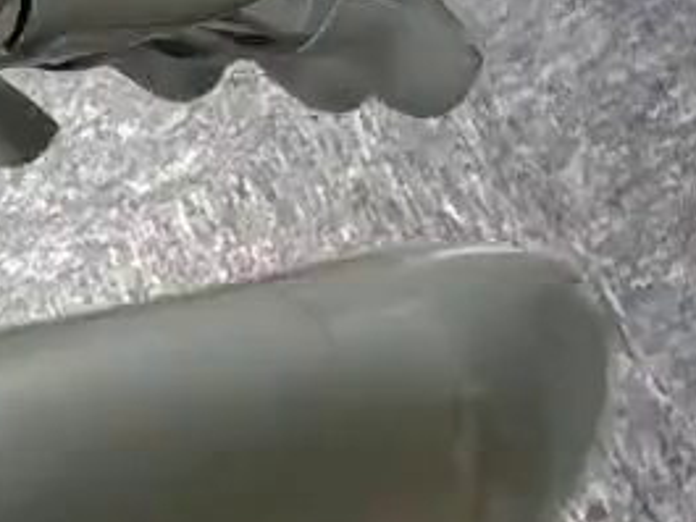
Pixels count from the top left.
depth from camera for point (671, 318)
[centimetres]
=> about 62.2 centimetres
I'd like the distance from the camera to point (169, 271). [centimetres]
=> about 75.8 centimetres
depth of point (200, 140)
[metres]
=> about 0.773 metres
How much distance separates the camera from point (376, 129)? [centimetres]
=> about 72.2 centimetres
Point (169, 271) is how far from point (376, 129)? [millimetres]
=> about 164 millimetres
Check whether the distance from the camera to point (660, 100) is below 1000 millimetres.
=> yes
